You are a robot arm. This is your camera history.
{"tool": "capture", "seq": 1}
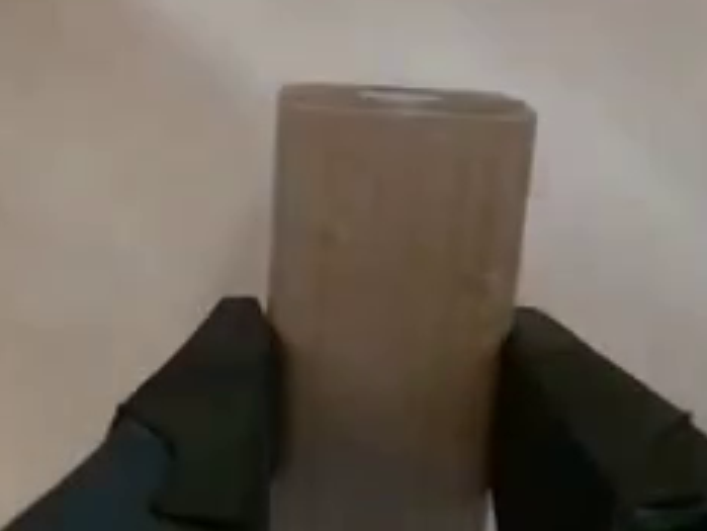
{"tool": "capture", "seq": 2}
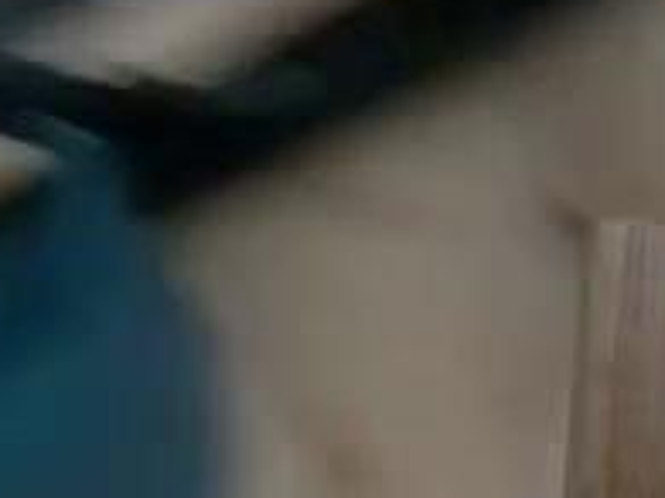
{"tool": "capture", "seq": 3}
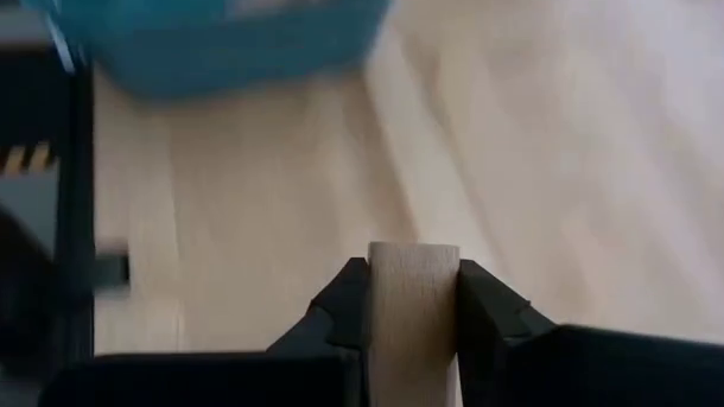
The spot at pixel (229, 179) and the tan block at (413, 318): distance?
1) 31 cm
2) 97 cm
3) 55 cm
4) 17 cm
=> 4
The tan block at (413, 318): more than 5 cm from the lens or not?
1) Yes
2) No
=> 1
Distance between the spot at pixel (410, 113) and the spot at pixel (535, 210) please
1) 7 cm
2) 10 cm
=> 2
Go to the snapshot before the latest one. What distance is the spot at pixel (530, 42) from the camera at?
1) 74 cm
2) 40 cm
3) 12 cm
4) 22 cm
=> 2
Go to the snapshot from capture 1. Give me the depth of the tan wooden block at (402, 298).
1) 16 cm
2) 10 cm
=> 2
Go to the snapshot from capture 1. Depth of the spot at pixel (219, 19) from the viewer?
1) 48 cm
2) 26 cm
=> 2
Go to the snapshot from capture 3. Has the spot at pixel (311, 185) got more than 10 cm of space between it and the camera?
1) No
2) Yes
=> 2
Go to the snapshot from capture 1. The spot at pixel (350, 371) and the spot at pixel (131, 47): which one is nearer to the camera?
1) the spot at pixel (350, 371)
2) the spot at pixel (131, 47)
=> 1
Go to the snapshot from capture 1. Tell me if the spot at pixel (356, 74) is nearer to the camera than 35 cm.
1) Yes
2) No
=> 1
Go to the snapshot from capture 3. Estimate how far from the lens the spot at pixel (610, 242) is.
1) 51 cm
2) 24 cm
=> 2
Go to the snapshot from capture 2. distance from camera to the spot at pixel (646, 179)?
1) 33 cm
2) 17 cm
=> 1
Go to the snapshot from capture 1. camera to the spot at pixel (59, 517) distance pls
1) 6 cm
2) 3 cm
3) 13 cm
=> 1
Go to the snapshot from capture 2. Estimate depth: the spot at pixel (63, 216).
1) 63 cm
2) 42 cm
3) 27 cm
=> 2
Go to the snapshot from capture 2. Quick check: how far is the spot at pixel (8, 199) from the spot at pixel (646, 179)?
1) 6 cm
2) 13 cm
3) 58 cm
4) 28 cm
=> 4
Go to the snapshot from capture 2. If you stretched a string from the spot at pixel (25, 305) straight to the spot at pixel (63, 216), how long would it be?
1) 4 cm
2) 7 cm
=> 1
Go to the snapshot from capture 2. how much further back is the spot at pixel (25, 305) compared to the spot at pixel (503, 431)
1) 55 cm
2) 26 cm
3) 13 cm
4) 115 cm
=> 3
